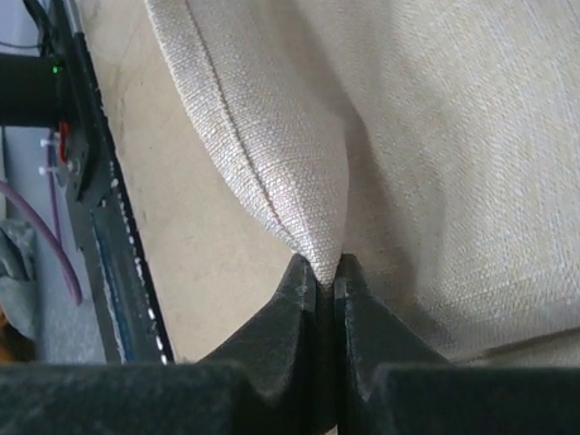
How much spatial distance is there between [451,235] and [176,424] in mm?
119

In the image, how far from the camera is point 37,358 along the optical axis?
2.375 feet

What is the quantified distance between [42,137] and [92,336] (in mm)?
263

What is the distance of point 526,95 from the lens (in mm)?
123

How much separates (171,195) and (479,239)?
0.226 meters

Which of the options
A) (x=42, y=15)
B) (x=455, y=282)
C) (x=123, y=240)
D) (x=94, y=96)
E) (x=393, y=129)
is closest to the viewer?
(x=455, y=282)

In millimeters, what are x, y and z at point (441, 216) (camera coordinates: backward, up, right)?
(-145, 0, 41)

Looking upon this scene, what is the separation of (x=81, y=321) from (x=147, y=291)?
7.16 inches

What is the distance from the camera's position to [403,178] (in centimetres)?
15.7

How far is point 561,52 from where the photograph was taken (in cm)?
11.5

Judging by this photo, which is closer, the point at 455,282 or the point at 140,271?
the point at 455,282

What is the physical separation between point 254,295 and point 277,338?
0.161m

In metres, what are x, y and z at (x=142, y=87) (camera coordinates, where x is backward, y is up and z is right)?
(-0.359, 0.083, -0.094)

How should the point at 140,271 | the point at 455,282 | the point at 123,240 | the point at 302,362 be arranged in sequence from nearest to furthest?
the point at 302,362
the point at 455,282
the point at 140,271
the point at 123,240

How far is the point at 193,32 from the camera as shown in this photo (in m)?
0.149

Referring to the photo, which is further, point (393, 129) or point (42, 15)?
point (42, 15)

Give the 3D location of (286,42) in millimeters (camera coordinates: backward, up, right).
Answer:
(-165, 53, -1)

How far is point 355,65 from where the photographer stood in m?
0.171

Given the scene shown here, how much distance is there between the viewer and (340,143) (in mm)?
147

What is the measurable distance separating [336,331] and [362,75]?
101mm

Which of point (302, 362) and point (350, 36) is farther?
point (350, 36)

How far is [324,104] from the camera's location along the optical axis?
0.524ft

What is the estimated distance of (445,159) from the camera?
0.144 m
